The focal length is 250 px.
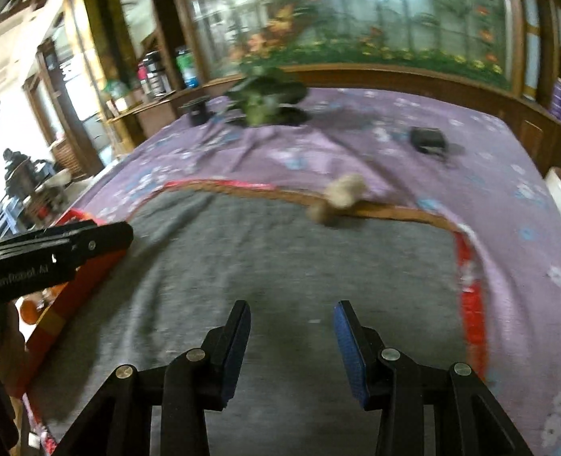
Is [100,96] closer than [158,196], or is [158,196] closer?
[158,196]

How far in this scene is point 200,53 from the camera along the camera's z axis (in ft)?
4.018

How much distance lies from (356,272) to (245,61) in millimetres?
1474

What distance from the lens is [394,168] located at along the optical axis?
10.88 inches

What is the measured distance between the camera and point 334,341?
5.74 inches

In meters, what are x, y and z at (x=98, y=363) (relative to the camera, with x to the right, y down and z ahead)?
(-0.166, 0.117, 0.151)

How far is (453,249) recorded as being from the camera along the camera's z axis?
0.164 m

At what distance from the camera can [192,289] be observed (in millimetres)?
197

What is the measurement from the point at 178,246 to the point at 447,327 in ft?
0.815

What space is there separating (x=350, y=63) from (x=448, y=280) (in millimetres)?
1259

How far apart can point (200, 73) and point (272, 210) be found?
60.02 inches

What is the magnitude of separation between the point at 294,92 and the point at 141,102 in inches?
75.43

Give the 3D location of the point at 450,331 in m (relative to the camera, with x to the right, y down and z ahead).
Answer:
(0.115, 0.068, 0.127)

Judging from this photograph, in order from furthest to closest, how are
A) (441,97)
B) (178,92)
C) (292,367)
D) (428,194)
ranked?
(178,92) > (441,97) > (428,194) > (292,367)

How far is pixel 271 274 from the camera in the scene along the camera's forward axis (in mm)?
194

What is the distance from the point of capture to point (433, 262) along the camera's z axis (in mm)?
165

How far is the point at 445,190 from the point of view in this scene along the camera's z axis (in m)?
0.232

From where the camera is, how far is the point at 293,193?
0.255 metres

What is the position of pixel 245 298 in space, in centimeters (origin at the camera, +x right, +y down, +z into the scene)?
(-2.7, 5.3, 18.3)

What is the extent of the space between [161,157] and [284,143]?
0.875 feet

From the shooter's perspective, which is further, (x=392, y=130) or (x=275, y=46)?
(x=275, y=46)

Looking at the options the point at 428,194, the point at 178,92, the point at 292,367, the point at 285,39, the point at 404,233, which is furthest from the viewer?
the point at 178,92

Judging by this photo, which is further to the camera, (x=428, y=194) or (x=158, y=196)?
(x=158, y=196)
